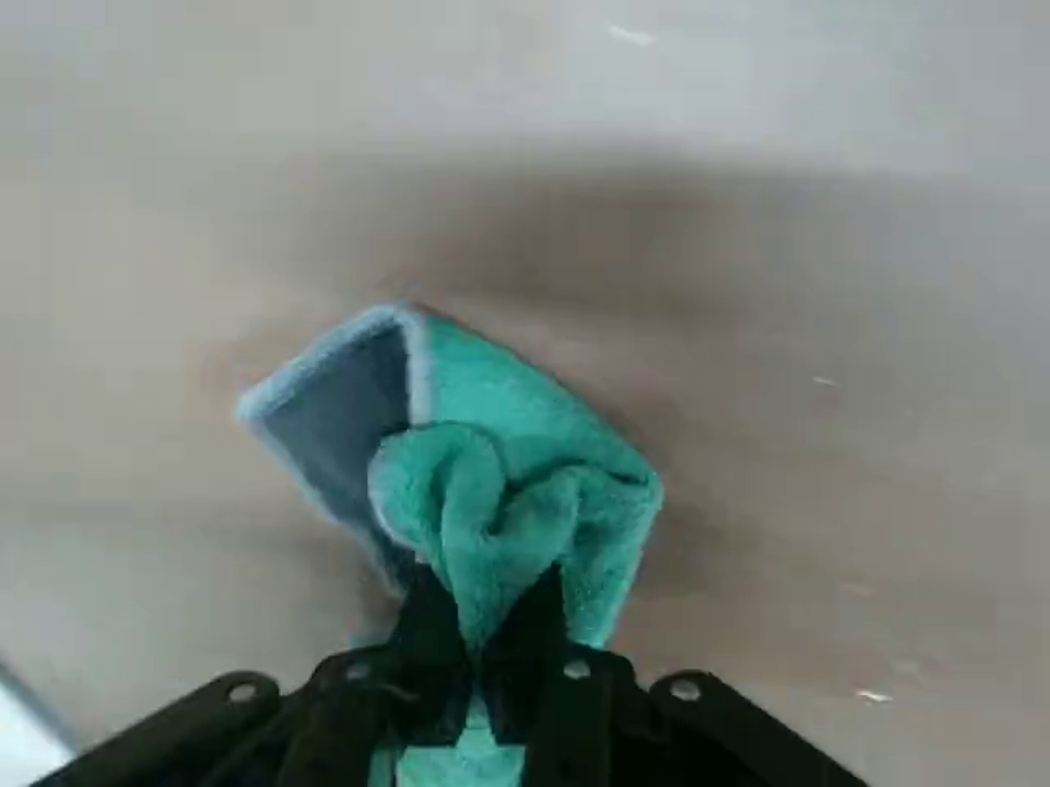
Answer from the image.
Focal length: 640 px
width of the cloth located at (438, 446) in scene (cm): 10.2
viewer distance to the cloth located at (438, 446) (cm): 13.9
